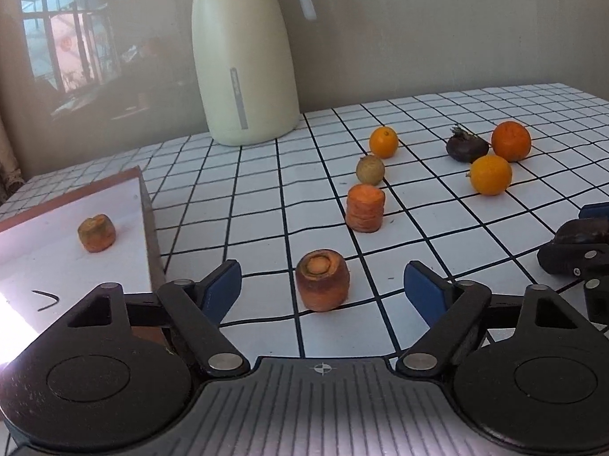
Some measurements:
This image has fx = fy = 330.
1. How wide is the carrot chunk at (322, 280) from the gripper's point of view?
2.9 centimeters
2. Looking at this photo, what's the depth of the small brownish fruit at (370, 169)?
28.9 centimeters
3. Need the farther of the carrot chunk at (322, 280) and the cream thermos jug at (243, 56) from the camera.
the cream thermos jug
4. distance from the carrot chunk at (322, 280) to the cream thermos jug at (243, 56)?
31.1 centimeters
